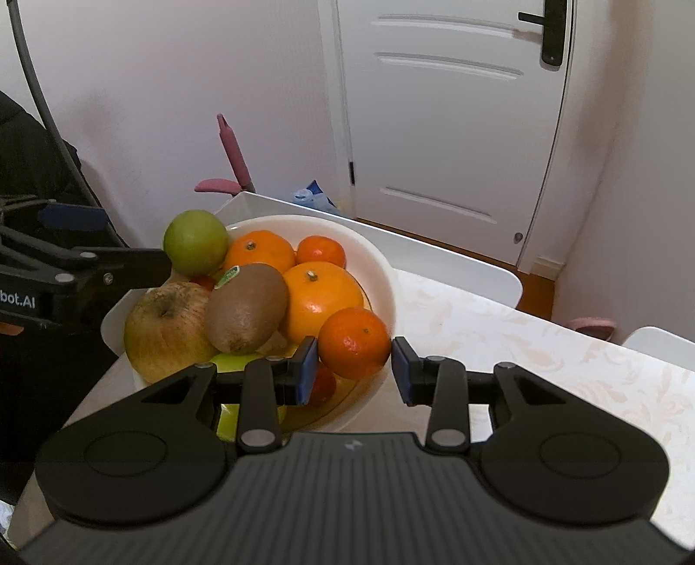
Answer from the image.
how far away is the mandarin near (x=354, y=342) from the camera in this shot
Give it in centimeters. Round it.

13

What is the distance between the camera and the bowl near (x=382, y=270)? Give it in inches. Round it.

9

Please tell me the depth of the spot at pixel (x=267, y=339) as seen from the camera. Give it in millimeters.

162

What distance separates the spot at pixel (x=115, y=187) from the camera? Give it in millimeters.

552

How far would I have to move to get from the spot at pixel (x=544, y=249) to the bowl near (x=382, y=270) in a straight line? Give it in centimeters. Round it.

115

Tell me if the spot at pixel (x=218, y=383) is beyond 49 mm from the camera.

Yep

